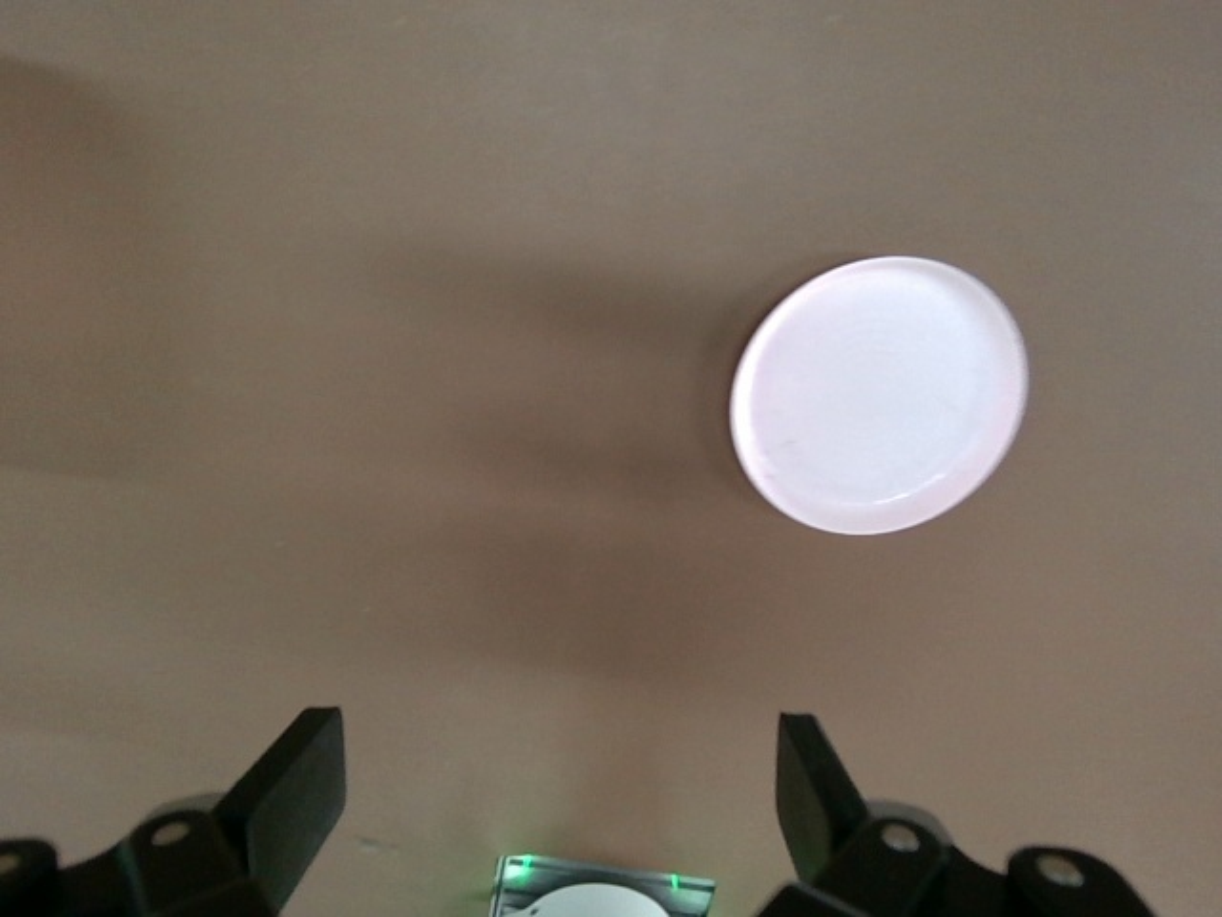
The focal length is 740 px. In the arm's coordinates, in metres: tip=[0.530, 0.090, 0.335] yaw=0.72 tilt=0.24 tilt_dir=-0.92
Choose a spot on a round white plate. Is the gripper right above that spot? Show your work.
Round white plate: pixel (881, 383)
Where the gripper would land: (601, 370)
Error right in the picture: about 0.183 m
Error up in the picture: about -0.009 m
Picture right, in the arm's axes = (cos(yaw), sin(yaw)) = (cos(0.72), sin(0.72)) = (0.752, 0.659)
Picture up, in the arm's axes = (-sin(yaw), cos(yaw)) = (-0.659, 0.752)
Move = error right * picture right + error up * picture up = 0.183 * (0.752, 0.659) + (-0.009) * (-0.659, 0.752) = (0.144, 0.114) m
Goal = tip + move = (0.530, 0.090) + (0.144, 0.114) = (0.674, 0.204) m
Length of the move = sqrt(0.144^2 + 0.114^2) = 0.184 m
Lined up (within 0.02 m)? 0.184 >= 0.02, so no
